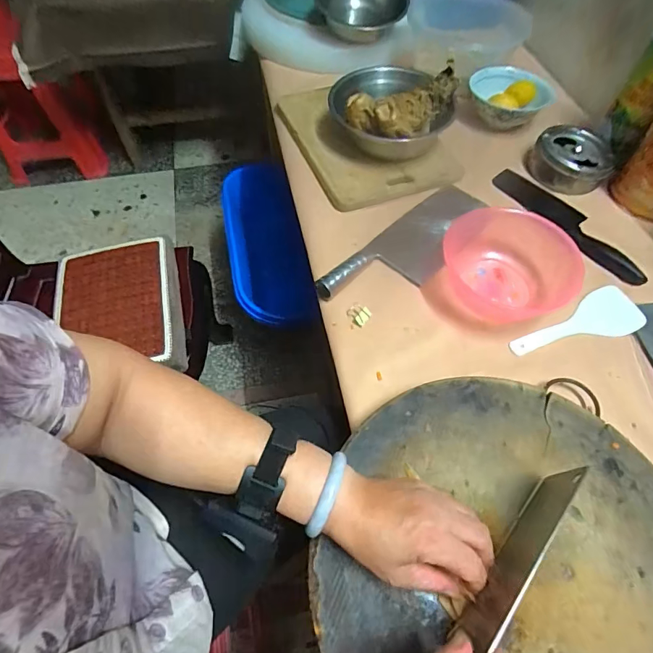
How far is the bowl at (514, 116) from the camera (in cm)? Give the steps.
Edge pixels: (469, 93), (554, 93)
Real size ≈ 16.1 cm
Size in pixels = 554 - 469 = 85 px
Focal length ≈ 410 px
Depth = focal length × real size / size in pixels = 410 × 16.1 / 85 = 77.7 cm
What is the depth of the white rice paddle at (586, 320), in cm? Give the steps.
Edge pixels: (509, 344), (646, 318)
Real size ≈ 18.5 cm
Size in pixels = √((646 - 509)² + (344 - 318)²) = 139 px
Depth = focal length × real size / size in pixels = 410 × 18.5 / 139 = 54.6 cm
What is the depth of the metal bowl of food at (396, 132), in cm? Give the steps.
Edge pixels: (328, 110), (454, 110)
Real size ≈ 21.6 cm
Size in pixels = 454 - 328 = 126 px
Depth = focal length × real size / size in pixels = 410 × 21.6 / 126 = 70.3 cm
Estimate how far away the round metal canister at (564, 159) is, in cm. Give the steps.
Edge pixels: (524, 160), (615, 161)
Real size ≈ 15.5 cm
Size in pixels = √((615 - 524)² + (161 - 160)²) = 91 px
Depth = focal length × real size / size in pixels = 410 × 15.5 / 91 = 69.8 cm
